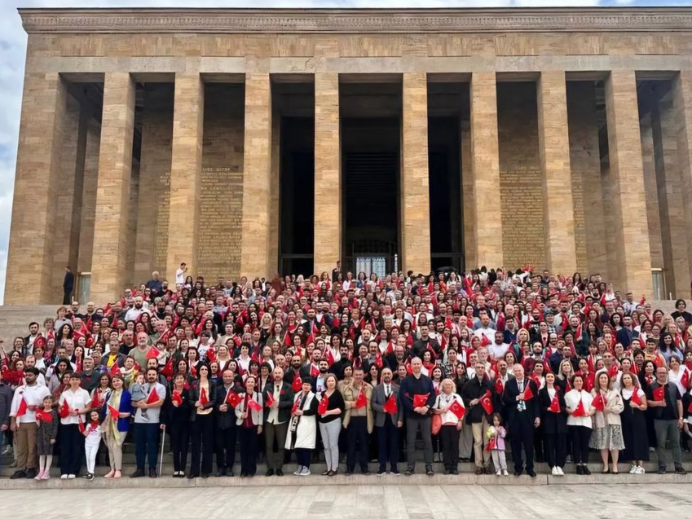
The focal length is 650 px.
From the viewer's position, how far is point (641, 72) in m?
23.7

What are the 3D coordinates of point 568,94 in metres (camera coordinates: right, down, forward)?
(9.16, -6.77, 26.43)

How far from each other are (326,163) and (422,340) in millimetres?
13395

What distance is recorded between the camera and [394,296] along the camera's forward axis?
50.2 ft

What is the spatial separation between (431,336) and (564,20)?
1741 centimetres

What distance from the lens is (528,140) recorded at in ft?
87.5

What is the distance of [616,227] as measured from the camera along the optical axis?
75.9ft

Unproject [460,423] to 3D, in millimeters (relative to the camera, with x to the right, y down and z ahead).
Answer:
(1623, 2308, 9162)

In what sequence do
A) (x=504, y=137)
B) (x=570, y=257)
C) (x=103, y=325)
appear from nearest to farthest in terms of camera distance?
1. (x=103, y=325)
2. (x=570, y=257)
3. (x=504, y=137)

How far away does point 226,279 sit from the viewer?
25.5 m

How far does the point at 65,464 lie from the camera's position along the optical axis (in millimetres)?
9369

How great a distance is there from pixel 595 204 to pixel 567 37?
21.4 ft

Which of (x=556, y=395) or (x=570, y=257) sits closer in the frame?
(x=556, y=395)

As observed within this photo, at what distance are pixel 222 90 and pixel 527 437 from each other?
2199 centimetres

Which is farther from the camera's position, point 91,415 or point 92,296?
point 92,296

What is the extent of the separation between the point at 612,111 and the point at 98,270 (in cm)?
1921

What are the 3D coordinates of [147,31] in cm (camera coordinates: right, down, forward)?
(-727, -837, 2423)

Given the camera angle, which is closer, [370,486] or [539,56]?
[370,486]

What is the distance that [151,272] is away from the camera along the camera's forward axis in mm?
25681

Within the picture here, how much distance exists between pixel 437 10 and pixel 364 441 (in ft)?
61.8

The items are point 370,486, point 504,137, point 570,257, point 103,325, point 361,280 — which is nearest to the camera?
point 370,486

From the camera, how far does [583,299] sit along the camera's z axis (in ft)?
46.3

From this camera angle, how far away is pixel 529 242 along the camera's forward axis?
998 inches
